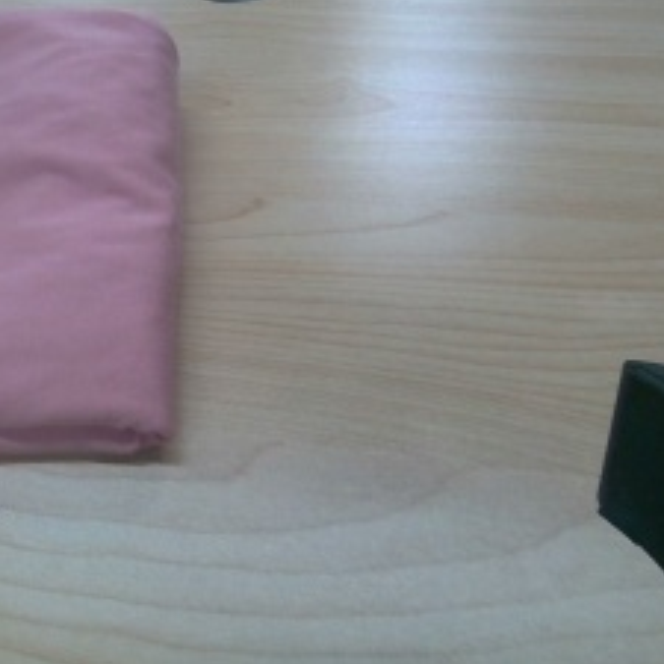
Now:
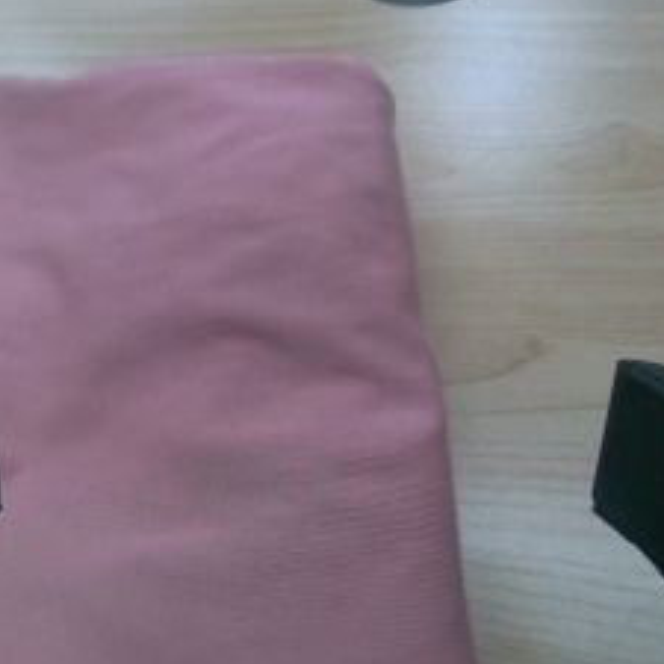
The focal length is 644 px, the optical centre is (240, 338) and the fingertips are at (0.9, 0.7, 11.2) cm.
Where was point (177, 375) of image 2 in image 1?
[8, 197]
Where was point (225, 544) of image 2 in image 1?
[24, 278]
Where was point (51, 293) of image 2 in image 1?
out of view
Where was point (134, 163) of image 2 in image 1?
out of view
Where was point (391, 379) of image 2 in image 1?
[140, 196]
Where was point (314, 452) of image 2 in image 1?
[85, 232]
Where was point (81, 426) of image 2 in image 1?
out of view
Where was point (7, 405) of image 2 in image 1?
out of view
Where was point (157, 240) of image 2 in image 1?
[2, 115]
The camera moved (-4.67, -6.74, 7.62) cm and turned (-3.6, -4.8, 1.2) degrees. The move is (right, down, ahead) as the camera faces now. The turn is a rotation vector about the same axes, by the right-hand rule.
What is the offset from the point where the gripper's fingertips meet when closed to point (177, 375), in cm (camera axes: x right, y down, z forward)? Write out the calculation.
Same point in image 1: (8, 197)
Lens distortion: small
With the camera's turn undone = (8, 197) rotated by (3.6, 4.8, -1.2) degrees = (61, 163)
Disparity in y = 163 - 375 = -212 px
Pixels from centre = 163 - 338 = -175 px
Depth = (focal length * move down - pixels from centre * move ahead) / disparity = (644 * (-6.74) - (-175) * 7.62) / (-212) = (-4340.56 - (-1333.5)) / (-212) = -3007.06 / (-212) = 14.2 cm
Right of the camera = (x - centre x) * depth / focal length = (177 - 240) * 14.2 / 644 = -1.4 cm
Down from the camera = (y - centre y) * depth / focal length = (375 - 338) * 14.2 / 644 = 0.8 cm
Offset = (right, down, depth) - fingertips = (-1.4, 0.8, 14.2) - (0.9, 0.7, 11.2) = (-2.3, 0.1, 3.0) cm
Between the fingers? no
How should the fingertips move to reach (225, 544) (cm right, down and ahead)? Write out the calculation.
Same point in image 1: (24, 278)
Lens distortion: small
With the camera's turn undone = (24, 278) rotated by (3.6, 4.8, -1.2) degrees = (80, 243)
Disparity in y = 243 - 544 = -301 px
Pixels from centre = 243 - 338 = -95 px
Depth = (focal length * move down - pixels from centre * move ahead) / disparity = (644 * (-6.74) - (-95) * 7.62) / (-301) = (-4340.56 - (-723.9)) / (-301) = -3616.66 / (-301) = 12.0 cm
Right of the camera = (x - centre x) * depth / focal length = (225 - 240) * 12.0 / 644 = -0.3 cm
Down from the camera = (y - centre y) * depth / focal length = (544 - 338) * 12.0 / 644 = 3.8 cm
Offset = (right, down, depth) - fingertips = (-0.3, 3.8, 12.0) - (0.9, 0.7, 11.2) = (-1.2, 3.1, 0.8) cm
Between the fingers? no
